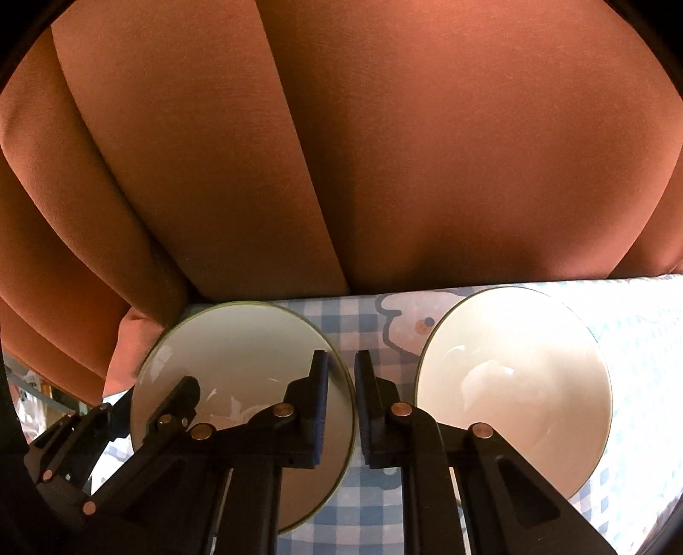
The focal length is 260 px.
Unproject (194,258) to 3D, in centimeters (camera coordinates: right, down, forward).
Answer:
(-9.3, -2.2, 15.0)

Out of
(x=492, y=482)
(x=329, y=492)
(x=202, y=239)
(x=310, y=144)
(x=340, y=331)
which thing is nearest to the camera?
(x=492, y=482)

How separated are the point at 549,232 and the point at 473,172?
0.10 metres

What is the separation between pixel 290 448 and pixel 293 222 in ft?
0.37

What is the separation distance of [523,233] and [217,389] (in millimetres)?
238

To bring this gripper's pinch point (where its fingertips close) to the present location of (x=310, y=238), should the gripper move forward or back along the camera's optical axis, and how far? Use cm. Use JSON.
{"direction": "forward", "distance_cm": 2.6}

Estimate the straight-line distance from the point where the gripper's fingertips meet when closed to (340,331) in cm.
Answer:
7.1

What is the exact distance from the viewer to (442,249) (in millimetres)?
178

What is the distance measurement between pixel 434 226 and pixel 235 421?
0.17m

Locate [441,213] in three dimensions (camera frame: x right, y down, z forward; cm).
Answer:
(6.3, -4.9, 14.9)

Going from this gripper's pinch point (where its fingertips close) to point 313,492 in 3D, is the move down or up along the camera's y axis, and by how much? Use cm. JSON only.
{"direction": "down", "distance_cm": 4.4}

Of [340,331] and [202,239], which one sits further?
[340,331]

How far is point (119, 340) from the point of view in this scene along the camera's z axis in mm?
172

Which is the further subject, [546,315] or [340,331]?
[340,331]

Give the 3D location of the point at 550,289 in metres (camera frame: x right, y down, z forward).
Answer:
(0.206, -0.003, 0.196)

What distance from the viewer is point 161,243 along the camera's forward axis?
0.431ft

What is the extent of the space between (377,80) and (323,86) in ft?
0.07

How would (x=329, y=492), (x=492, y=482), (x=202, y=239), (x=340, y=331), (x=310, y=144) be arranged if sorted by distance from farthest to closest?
(x=340, y=331), (x=202, y=239), (x=310, y=144), (x=329, y=492), (x=492, y=482)

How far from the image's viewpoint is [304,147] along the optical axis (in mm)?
111

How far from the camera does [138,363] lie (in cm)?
16.0

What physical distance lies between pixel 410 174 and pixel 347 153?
0.04 meters

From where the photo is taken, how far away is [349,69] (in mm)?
78

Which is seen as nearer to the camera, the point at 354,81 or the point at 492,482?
the point at 492,482

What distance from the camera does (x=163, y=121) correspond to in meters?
0.07

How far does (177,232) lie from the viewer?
0.13 metres

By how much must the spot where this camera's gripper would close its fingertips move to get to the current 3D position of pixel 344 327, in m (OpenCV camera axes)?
(0.003, -0.010, 0.072)

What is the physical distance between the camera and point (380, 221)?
0.510ft
